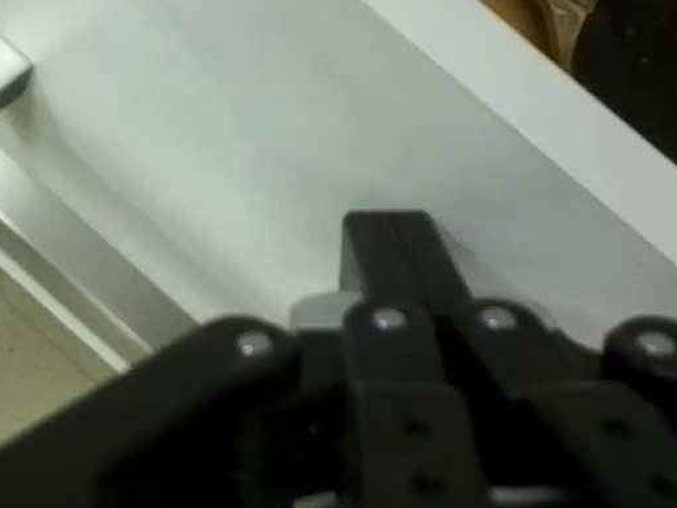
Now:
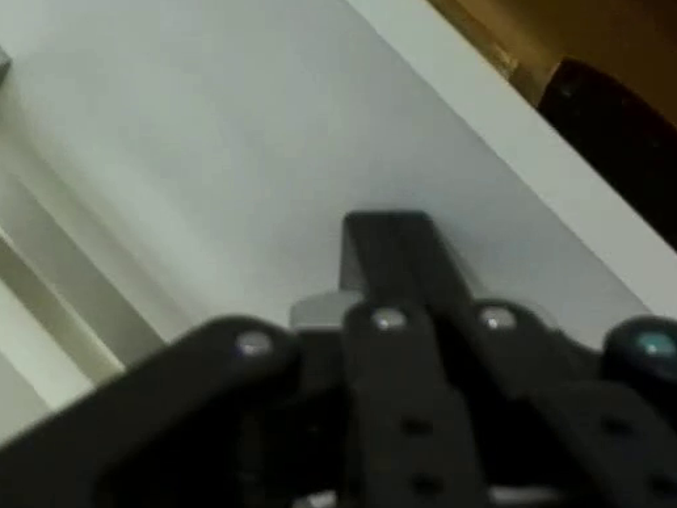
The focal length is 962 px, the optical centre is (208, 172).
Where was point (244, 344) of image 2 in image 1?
on the gripper
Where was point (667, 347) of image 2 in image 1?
on the gripper
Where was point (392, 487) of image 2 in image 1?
on the gripper
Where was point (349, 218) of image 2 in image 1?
on the gripper
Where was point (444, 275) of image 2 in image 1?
on the gripper
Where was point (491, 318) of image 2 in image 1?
on the gripper
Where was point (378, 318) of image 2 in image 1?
on the gripper
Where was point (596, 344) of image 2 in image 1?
on the gripper
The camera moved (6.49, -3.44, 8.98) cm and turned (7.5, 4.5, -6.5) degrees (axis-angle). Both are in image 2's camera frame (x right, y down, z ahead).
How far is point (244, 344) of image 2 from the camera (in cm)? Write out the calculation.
In image 1: it moves with the camera, so can't triangulate
Estimated depth ~ 11.8 cm
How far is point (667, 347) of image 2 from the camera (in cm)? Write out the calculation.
In image 1: it moves with the camera, so can't triangulate
Estimated depth ~ 11.9 cm
